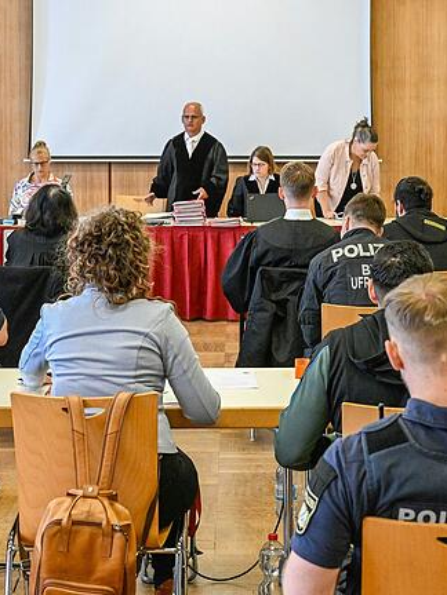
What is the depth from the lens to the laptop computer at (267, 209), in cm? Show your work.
Opposite edges: (245, 208), (285, 208)
True span across the view ≈ 28.4 cm
Span in pixels = 285 − 245 = 40 px
Focal length ≈ 1310 px
Distance = focal length × true span ÷ span in pixels = 1310 × 28.4 ÷ 40 = 930.1 cm
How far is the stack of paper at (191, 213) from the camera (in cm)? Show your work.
Opposite edges: (172, 212), (205, 212)
True span across the view ≈ 23.5 cm
Span in pixels = 205 − 172 = 33 px
Distance = focal length × true span ÷ span in pixels = 1310 × 23.5 ÷ 33 = 932.9 cm
